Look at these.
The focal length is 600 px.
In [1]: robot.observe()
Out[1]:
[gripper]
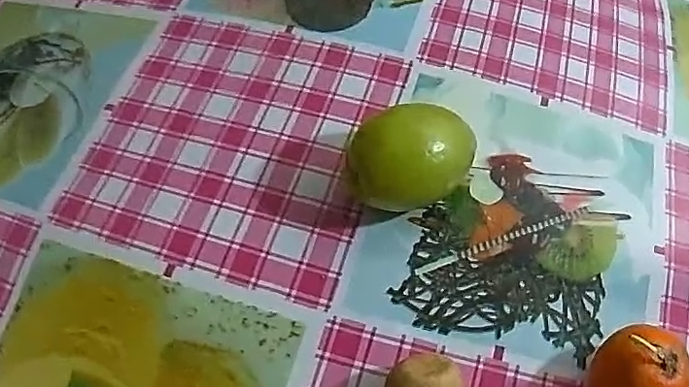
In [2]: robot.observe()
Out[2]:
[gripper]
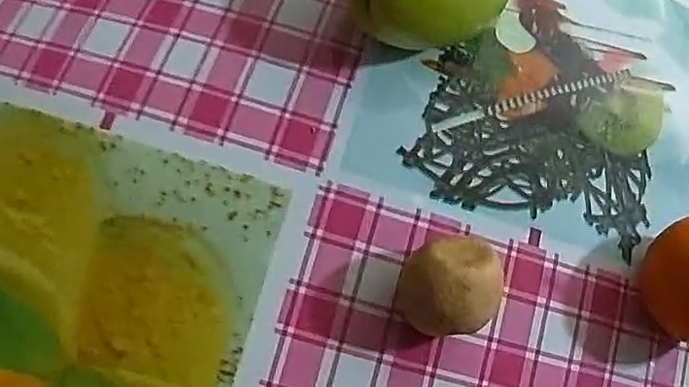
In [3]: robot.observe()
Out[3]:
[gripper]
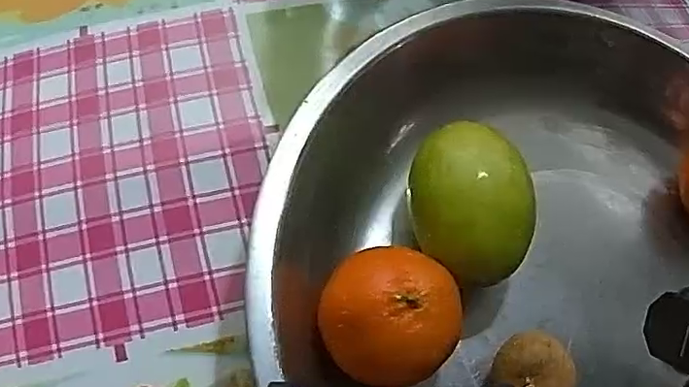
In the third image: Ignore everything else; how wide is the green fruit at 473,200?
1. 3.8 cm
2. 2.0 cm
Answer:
1. 3.8 cm
